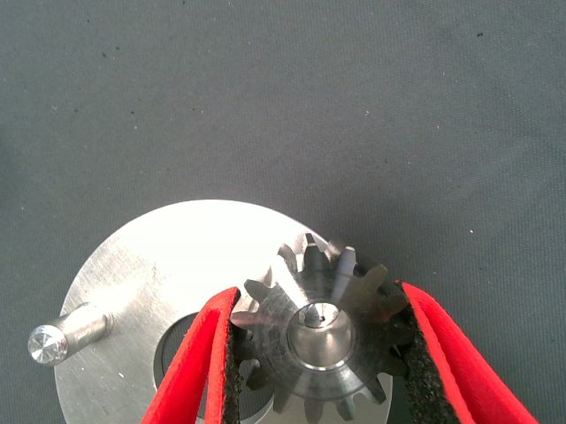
**Question:** If a detector's box for the bare pin landed squarely on the planetary gear, is the box displaced to the left or right of where it belongs?
A: right B: left
**Answer:** A: right

**Question:** A crop window is centered on the bare pin. To re-center it on the planetary gear, which way should it slide, left or right?
A: right B: left
**Answer:** A: right

**Question:** To set a cup down as far from the shiny round plate at x=167, y=256 as possible, which side of the image should it go on, right or left?
A: left B: right
**Answer:** B: right

